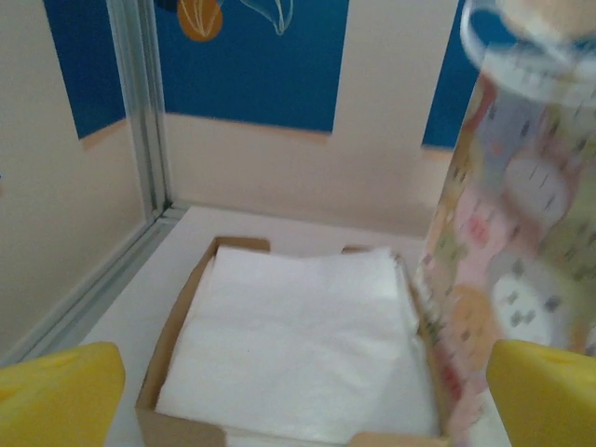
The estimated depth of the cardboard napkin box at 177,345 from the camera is 309 mm.
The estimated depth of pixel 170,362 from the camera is 295 mm.
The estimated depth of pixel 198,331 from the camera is 323 mm.
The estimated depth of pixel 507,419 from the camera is 86 mm.
